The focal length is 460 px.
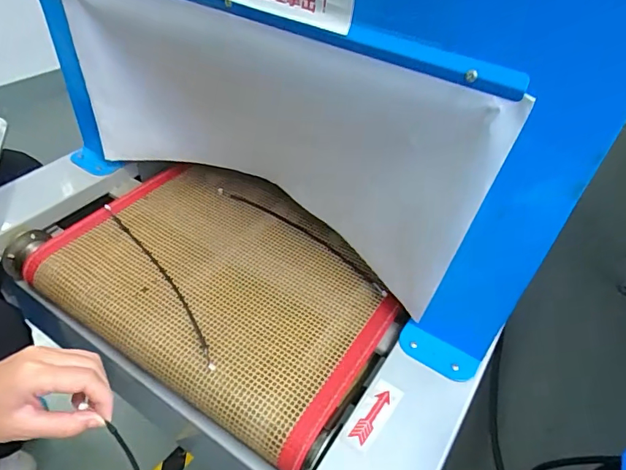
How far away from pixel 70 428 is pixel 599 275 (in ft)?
5.031

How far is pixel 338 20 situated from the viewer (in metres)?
0.337

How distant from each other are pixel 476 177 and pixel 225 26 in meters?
0.254

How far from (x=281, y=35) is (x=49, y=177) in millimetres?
431

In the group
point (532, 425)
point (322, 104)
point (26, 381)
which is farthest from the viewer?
point (532, 425)

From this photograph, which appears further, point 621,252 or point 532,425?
point 621,252

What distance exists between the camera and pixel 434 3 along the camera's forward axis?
301 mm

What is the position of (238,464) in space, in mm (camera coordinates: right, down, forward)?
(-75, 229, 454)

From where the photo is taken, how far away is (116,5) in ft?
1.533

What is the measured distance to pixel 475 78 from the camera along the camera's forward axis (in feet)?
1.002

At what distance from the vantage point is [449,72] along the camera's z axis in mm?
315

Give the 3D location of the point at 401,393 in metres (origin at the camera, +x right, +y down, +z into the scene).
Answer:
(0.082, 0.147, 0.423)

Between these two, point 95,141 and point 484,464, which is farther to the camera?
point 484,464

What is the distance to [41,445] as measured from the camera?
35.45 inches

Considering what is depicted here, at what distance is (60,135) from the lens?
1.890 m

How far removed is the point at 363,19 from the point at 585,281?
1.380m

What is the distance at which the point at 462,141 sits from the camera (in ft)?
1.129

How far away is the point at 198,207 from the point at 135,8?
0.251 meters

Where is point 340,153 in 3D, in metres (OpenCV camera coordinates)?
(0.029, -0.086, 0.485)

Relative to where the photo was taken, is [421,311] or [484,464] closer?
[421,311]

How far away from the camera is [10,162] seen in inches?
28.88

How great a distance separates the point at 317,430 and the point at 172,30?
402mm

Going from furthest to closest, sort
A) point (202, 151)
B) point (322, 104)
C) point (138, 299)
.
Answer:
point (202, 151) > point (138, 299) > point (322, 104)
